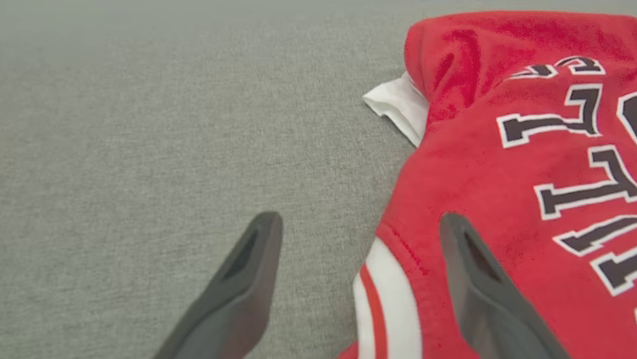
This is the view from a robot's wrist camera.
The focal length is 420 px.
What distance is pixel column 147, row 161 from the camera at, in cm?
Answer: 22.2
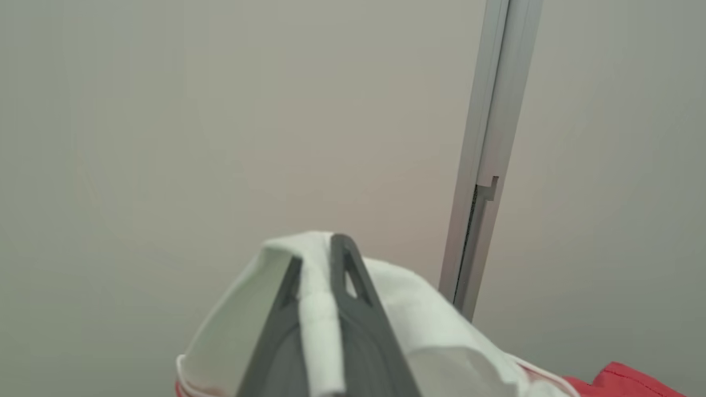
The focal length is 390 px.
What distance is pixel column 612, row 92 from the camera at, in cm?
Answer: 51.9
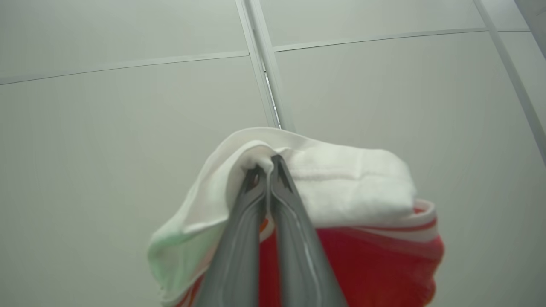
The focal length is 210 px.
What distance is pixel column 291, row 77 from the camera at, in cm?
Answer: 58.1
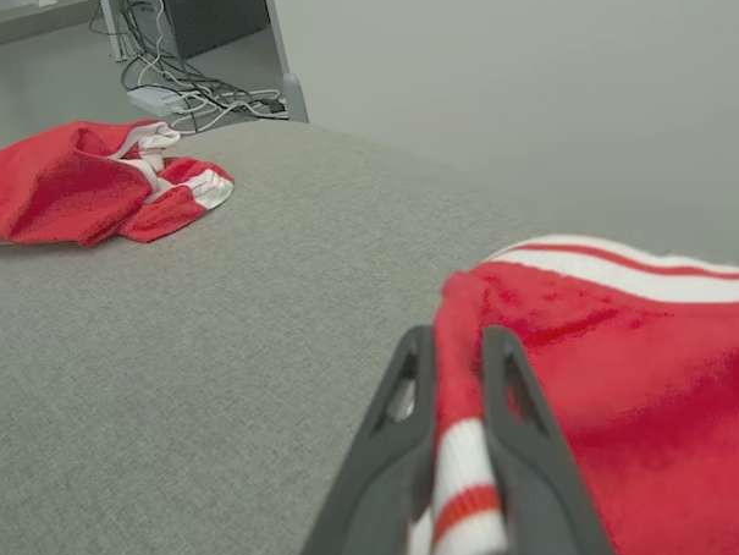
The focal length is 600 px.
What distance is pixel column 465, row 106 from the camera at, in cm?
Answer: 78.7
